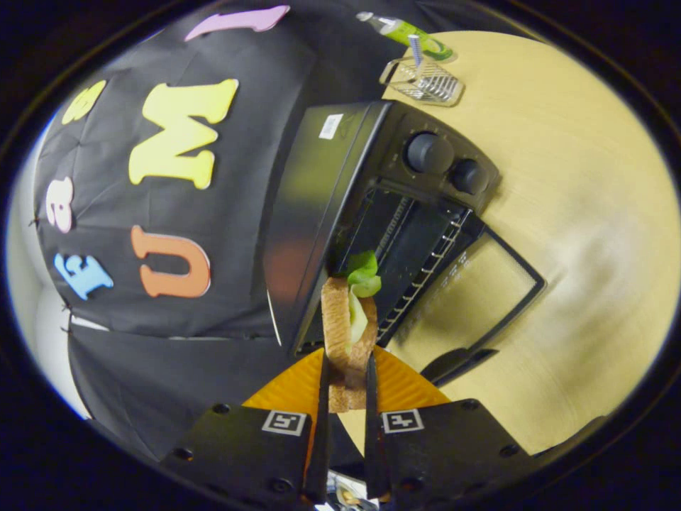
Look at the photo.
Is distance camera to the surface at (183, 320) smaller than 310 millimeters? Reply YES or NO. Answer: NO
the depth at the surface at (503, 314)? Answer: ~218 millimeters
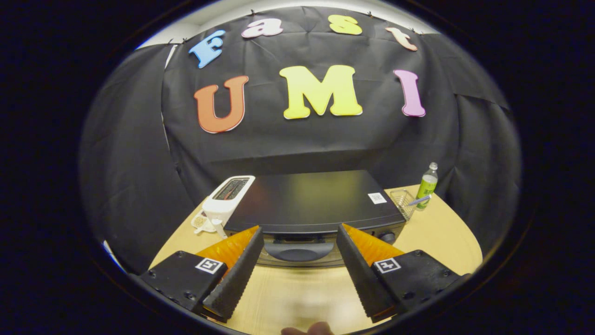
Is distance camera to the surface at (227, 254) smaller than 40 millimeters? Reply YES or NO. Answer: NO
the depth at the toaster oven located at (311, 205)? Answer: ~275 millimeters
